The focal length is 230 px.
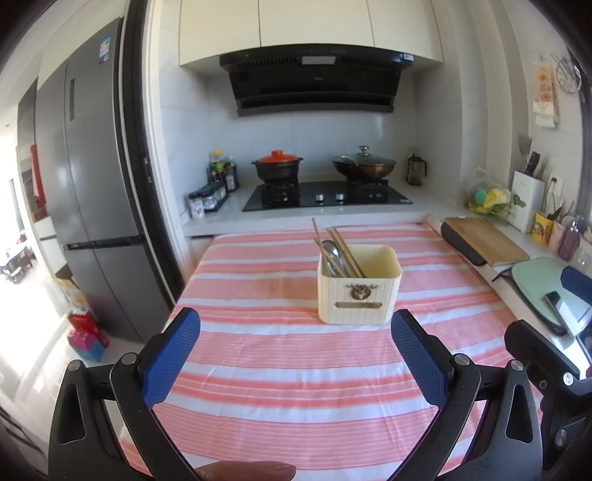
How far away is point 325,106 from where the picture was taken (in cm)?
107.4

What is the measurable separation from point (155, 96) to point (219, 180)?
62.8cm

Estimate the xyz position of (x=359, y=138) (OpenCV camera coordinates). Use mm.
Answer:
(395, -640, 1235)

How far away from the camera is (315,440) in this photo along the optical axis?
9.70 inches

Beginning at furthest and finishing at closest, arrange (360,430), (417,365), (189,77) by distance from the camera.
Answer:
(189,77) → (360,430) → (417,365)

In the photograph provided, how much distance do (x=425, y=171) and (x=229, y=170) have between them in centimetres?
114.8

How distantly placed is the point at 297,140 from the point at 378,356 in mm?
1213

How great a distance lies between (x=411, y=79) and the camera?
1014mm

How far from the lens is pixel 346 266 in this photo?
493 millimetres

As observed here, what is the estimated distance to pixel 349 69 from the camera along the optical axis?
87.5 cm

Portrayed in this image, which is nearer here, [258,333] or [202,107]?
[258,333]

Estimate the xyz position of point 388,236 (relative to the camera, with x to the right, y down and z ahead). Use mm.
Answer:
(342, -29, 777)

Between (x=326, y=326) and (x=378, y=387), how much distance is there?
0.175 metres

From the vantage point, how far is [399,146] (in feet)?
4.058

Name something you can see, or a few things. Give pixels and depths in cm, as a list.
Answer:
- cream utensil holder [357,292]: 41.0 cm
- metal spoon [335,255]: 49.7 cm
- pink-and-white striped cloth [281,374]: 36.3 cm

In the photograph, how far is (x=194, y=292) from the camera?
57.3 centimetres

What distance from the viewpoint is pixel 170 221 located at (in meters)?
0.795

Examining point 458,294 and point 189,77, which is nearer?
point 458,294
